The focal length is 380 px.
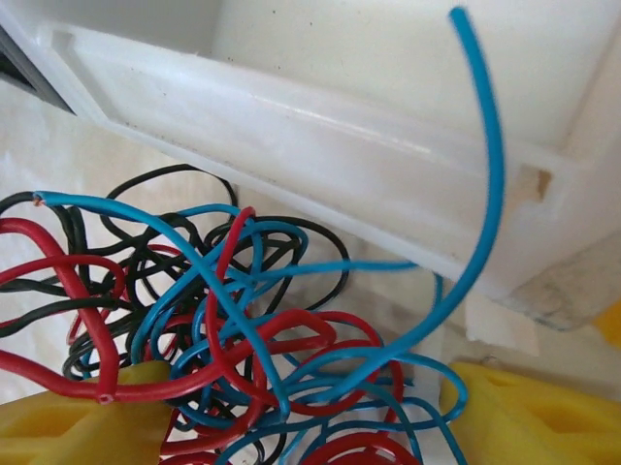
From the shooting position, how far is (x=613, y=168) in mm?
44

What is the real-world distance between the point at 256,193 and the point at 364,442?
0.238 feet

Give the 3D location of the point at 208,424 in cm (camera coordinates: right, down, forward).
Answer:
(-2.4, 4.4, 8.8)

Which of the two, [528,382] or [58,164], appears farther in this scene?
[58,164]

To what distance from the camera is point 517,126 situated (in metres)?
0.082

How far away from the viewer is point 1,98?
0.181 m

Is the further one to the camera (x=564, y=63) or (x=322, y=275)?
(x=322, y=275)

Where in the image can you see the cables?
(243, 329)

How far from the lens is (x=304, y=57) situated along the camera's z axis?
0.103m

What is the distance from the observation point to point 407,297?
97 mm

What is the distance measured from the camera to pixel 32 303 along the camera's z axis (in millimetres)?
181

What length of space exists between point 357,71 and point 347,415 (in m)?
0.091

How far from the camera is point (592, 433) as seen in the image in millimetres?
60

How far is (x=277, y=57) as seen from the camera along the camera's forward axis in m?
0.106

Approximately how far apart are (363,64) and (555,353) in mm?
80

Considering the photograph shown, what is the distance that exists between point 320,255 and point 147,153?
0.250 feet

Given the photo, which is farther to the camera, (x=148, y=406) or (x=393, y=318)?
(x=393, y=318)

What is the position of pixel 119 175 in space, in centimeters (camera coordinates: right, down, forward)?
(-7.3, -2.3, 14.5)
